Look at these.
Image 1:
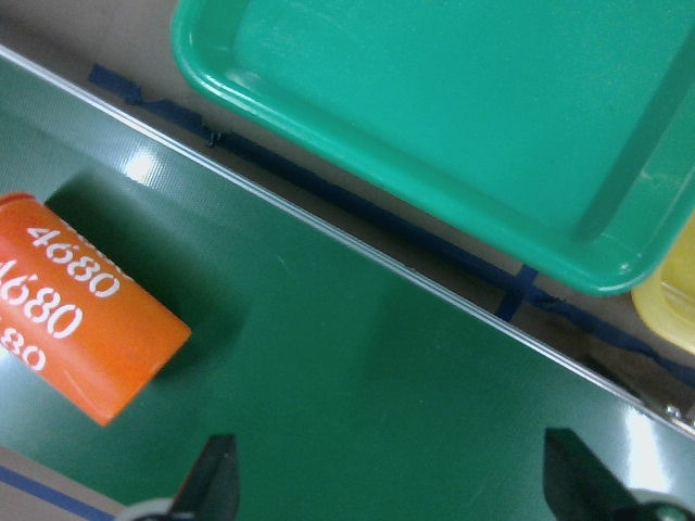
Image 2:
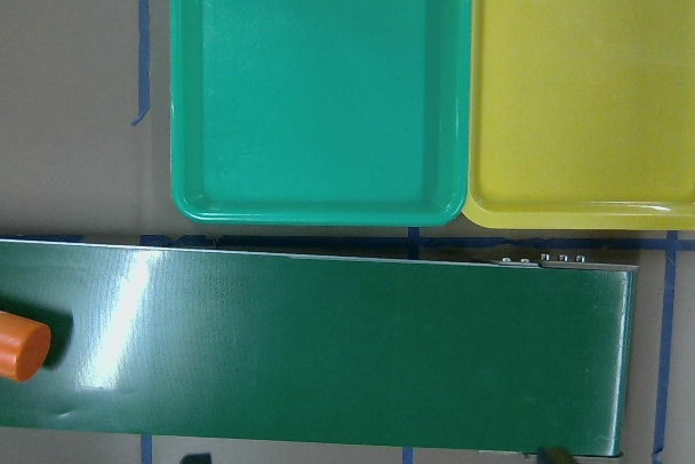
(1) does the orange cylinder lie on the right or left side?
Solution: Left.
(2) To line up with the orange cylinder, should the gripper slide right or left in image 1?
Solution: Left.
